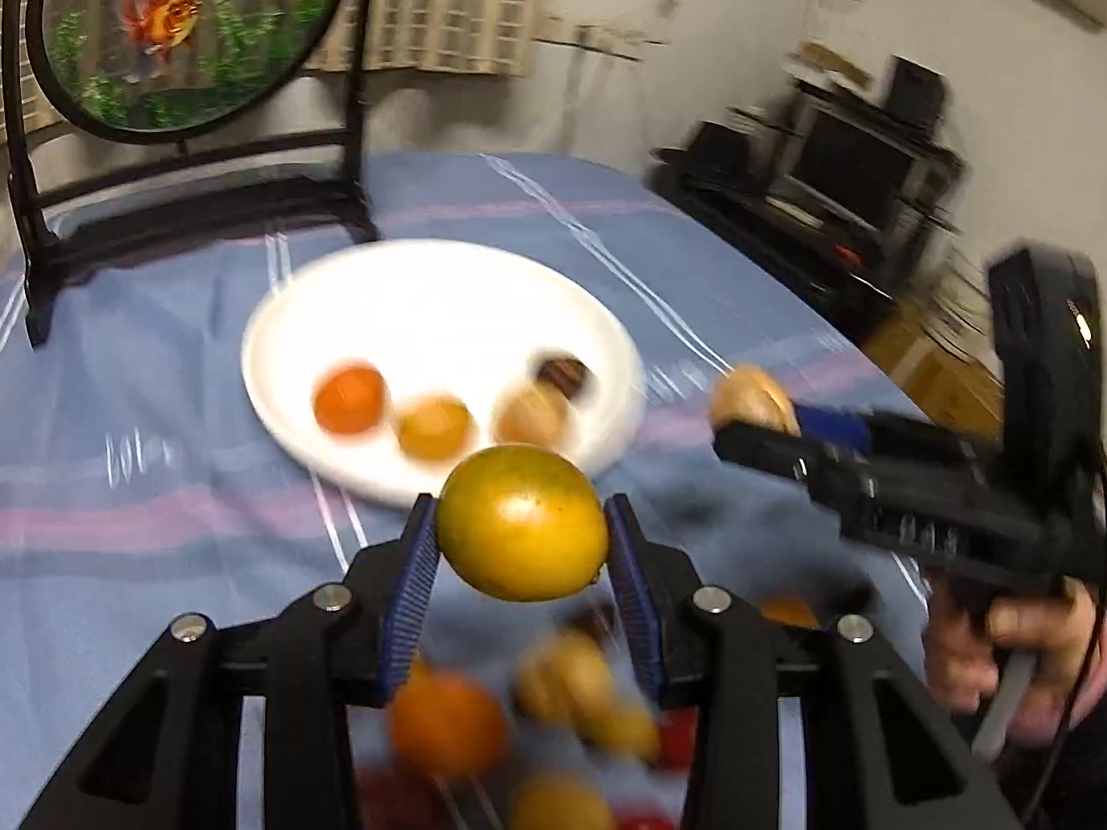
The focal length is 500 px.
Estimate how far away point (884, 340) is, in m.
1.066
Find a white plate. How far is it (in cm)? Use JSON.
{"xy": [440, 320], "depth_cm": 37.1}
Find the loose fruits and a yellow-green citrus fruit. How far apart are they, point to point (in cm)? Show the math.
Loose fruits: at (451, 726), depth: about 14.3 cm
Yellow-green citrus fruit: at (522, 522), depth: about 10.5 cm
Gap across the image: about 9.5 cm
Depth gap = 14.3 - 10.5 = 3.8 cm
Distance = sqrt(gap across the image^2 + depth gap^2) = sqrt(9.5^2 + 3.8^2) = 10.2 cm
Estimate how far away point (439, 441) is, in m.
0.249
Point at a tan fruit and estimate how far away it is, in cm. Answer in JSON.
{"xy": [751, 400], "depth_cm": 18.1}
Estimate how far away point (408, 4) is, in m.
0.789
